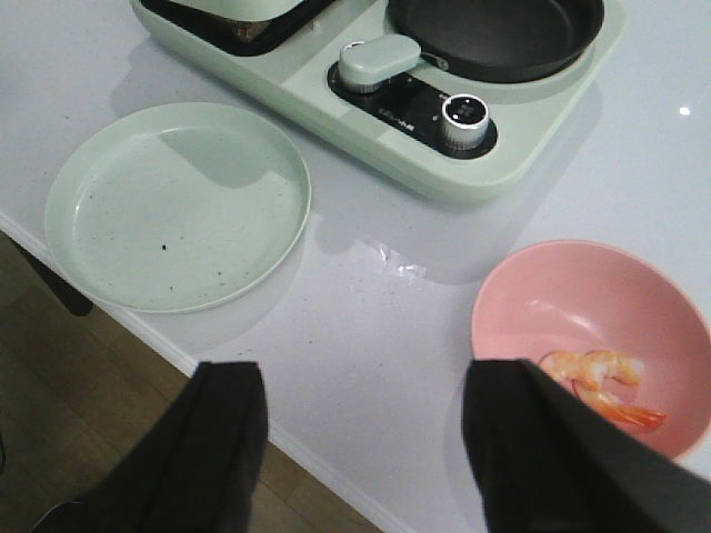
Measured across, the plate seen at <179, 205> comes to 18.2 cm.
Weighing the pink bowl against the plate seen at <179, 205> for camera distance, the nearer is the pink bowl.
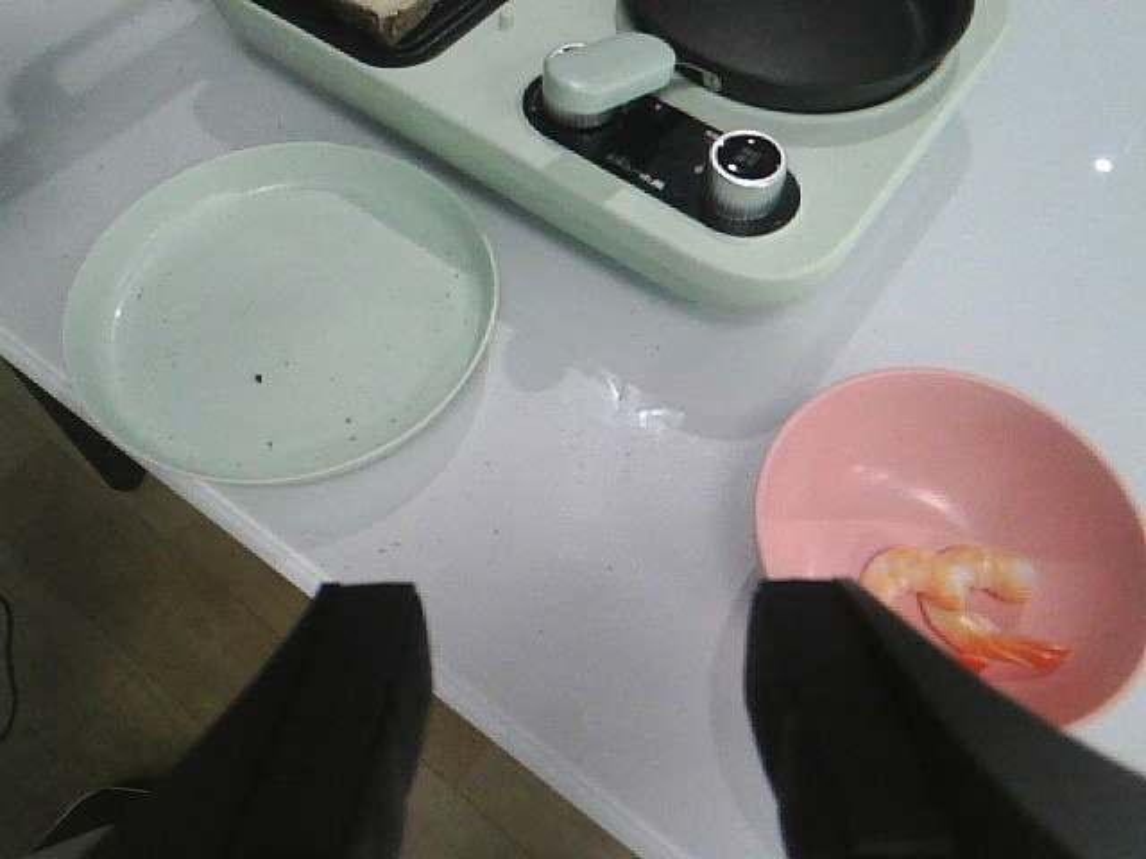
Weighing the pink bowl against the plate seen at <283, 312> for camera distance, the nearer is the pink bowl.
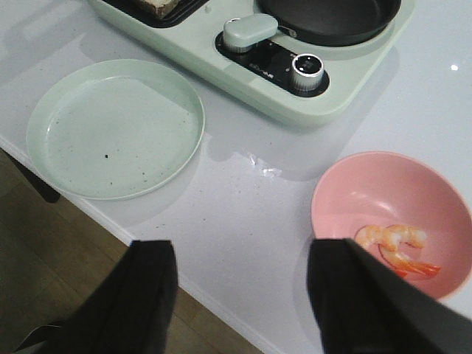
Weighing the pink bowl against the plate seen at <115, 129> for camera distance, the nearer is the pink bowl.
